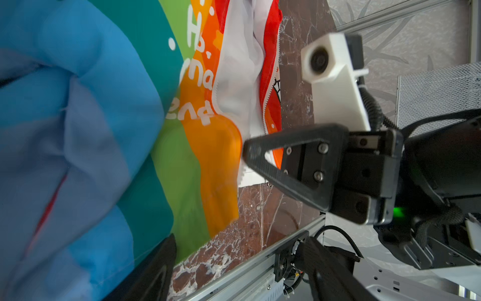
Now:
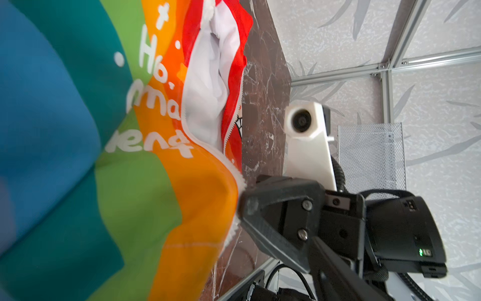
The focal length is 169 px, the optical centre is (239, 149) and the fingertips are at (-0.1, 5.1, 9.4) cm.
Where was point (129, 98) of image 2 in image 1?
[181, 76]
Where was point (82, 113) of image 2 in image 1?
[151, 92]
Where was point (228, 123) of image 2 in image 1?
[266, 87]
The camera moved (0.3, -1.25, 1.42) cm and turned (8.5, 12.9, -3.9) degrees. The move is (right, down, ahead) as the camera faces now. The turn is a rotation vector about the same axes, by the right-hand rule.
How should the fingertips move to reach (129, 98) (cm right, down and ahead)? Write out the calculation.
In image 1: (181, 76)
Lens distortion: small
Corrected for the turn = (181, 76) rotated by (-8.5, -12.9, 3.9) degrees = (144, 93)
Parallax in x = 144 - 129 = 15 px
Pixels from centre = 144 - 239 = -95 px
Depth = (focal length · move right - pixels from centre · move ahead) / parallax = (169 · 0.3 - (-95) · 1.42) / 15 = (50.7 - (-134.9)) / 15 = 185.6 / 15 = 12.4 cm
Right of the camera ≈ -8.1 cm
Down from the camera ≈ -3.5 cm
From the fingertips = (right, down, depth) - fingertips = (-8.1, -3.5, 12.4) - (-0.1, 5.1, 9.4) = (-8.0, -8.6, 3.0) cm
Between the fingers? no
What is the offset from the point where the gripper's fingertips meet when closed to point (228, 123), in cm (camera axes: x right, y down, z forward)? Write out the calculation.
In image 1: (266, 87)
Lens distortion: small
Corrected for the turn = (266, 87) rotated by (-8.5, -12.9, 3.9) degrees = (230, 115)
Parallax in y = 115 - 123 = -8 px, too small to triangulate
Depth ≈ 29.6 cm
Right of the camera ≈ -1.9 cm
Down from the camera ≈ -4.4 cm
From the fingertips = (right, down, depth) - fingertips = (-1.9, -4.4, 29.6) - (-0.1, 5.1, 9.4) = (-1.8, -9.5, 20.2) cm
Between the fingers? no
